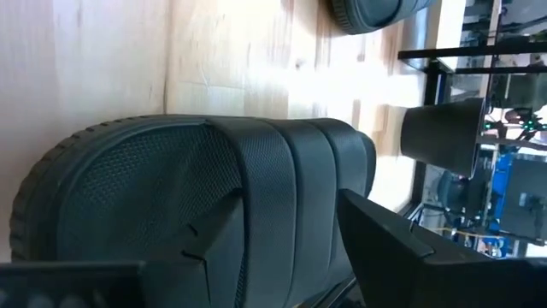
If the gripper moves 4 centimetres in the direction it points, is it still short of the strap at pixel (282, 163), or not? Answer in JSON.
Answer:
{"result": false}
